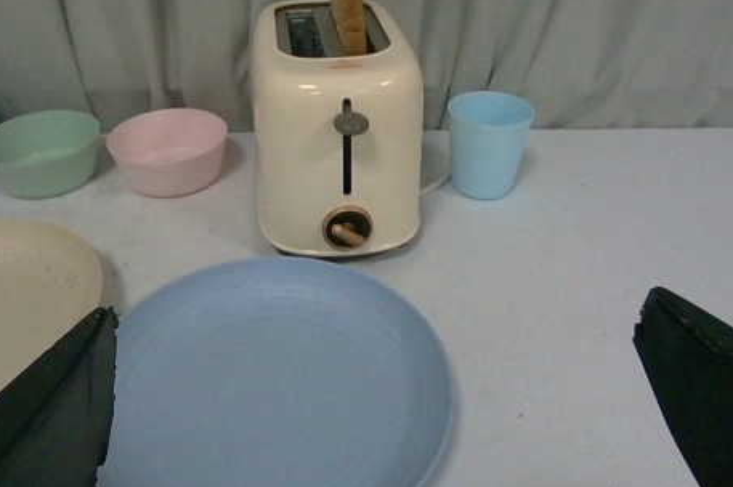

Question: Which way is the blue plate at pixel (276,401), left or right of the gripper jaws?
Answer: left

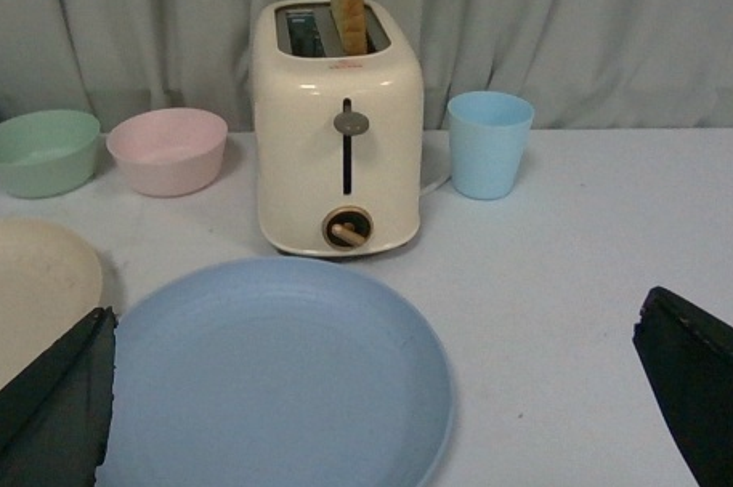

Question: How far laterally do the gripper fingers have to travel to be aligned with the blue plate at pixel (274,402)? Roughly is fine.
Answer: left: 23 mm

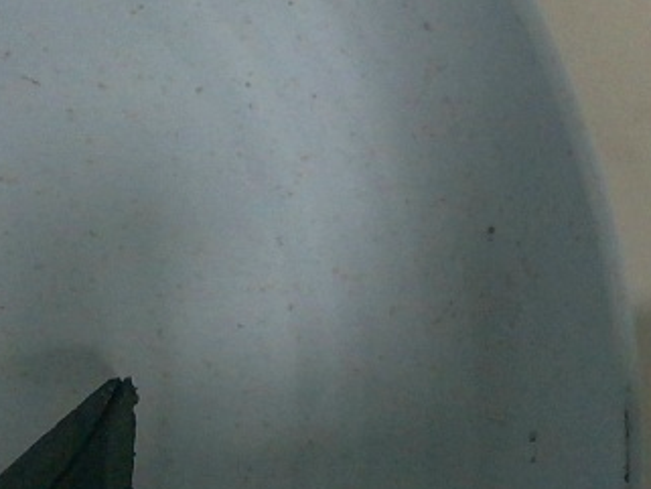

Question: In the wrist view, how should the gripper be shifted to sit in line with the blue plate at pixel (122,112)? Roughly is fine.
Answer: left: 42 mm and up: 25 mm

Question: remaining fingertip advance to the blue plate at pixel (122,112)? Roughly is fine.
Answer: 27 mm

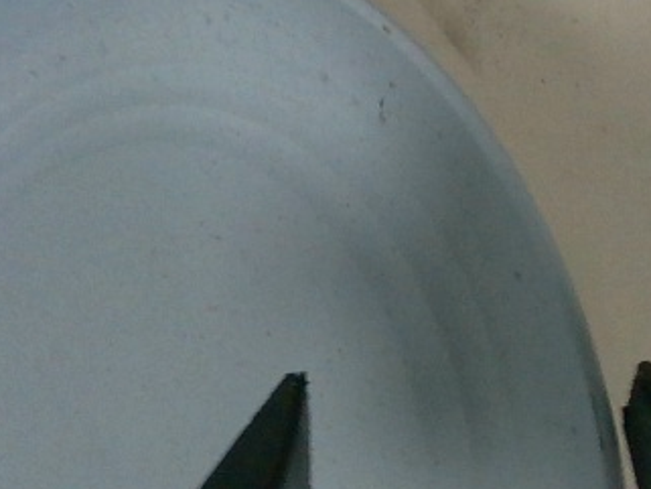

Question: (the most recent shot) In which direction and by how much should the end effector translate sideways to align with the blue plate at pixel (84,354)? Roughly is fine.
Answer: left: 76 mm

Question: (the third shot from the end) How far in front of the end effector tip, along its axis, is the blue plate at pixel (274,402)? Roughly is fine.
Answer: 193 mm

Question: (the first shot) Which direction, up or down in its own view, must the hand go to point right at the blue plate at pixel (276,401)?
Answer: down

